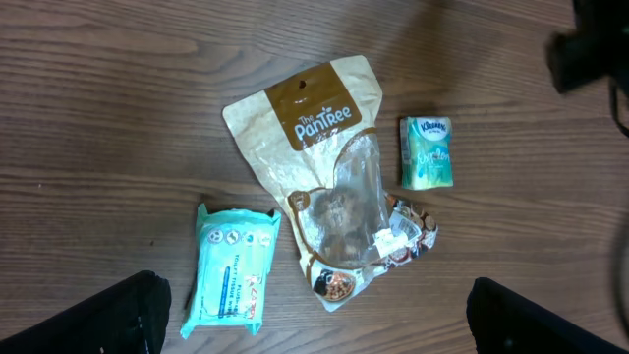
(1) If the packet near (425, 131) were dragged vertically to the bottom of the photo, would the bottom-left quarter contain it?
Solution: no
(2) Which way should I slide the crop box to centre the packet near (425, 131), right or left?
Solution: right
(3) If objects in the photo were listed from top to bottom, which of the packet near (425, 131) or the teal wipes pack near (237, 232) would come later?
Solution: the teal wipes pack
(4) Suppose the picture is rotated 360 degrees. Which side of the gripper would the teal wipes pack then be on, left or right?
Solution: left
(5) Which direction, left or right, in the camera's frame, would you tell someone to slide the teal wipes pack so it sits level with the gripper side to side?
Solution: right
